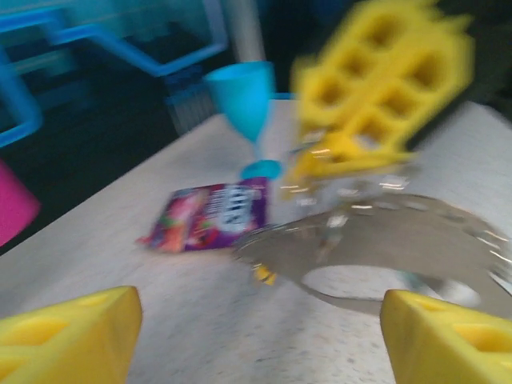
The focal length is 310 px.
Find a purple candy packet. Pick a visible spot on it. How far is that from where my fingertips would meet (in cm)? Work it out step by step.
Where the fingertips would meet: pixel (260, 305), depth ≈ 9.3 cm
Purple candy packet: pixel (202, 218), depth ≈ 39.6 cm
Ahead = object depth - fingertip depth = 39.6 - 9.3 = 30.3 cm
Right of the fingertips ≈ -7.0 cm
Down from the fingertips ≈ -0.1 cm
Distance = √(ahead² + right² + down²) = √(30.3² + (-7.0)² + (-0.1)²) = 31.1 cm
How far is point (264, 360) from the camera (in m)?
0.26
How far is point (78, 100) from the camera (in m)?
0.53
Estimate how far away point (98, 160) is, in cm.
57.5
